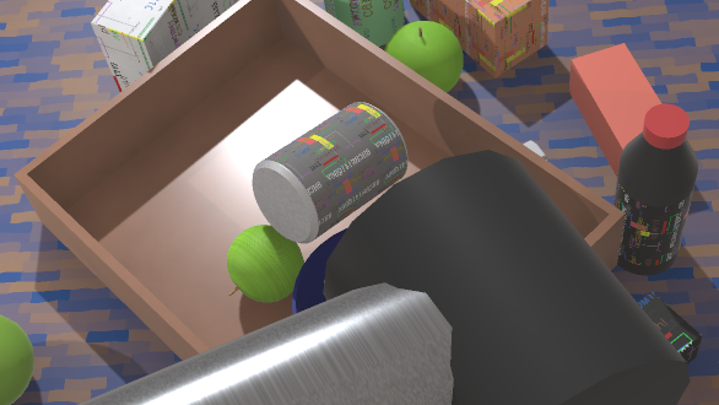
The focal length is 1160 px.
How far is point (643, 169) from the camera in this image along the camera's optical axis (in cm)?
84.0

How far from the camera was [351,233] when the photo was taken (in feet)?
1.22

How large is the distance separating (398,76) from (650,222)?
251 millimetres

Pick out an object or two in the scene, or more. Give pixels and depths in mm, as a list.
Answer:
- bottle (655,190): 844 mm

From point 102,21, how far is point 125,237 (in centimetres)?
19.5

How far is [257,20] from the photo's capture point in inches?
42.35

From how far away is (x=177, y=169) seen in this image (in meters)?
1.04

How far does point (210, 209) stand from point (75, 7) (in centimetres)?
30.9

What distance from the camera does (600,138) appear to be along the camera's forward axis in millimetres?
1004

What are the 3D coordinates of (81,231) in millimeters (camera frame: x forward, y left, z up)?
(926, 225, -23)

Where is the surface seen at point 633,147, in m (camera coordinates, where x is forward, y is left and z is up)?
(0.847, -0.197, 0.039)

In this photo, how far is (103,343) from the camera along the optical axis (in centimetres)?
95.2

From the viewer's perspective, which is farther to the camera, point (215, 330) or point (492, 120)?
point (492, 120)

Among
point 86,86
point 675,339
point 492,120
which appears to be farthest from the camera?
point 86,86

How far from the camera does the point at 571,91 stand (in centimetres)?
104.4

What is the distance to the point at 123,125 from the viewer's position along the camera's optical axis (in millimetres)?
1021

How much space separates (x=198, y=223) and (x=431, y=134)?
21.9 cm

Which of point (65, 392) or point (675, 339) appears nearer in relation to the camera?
point (675, 339)
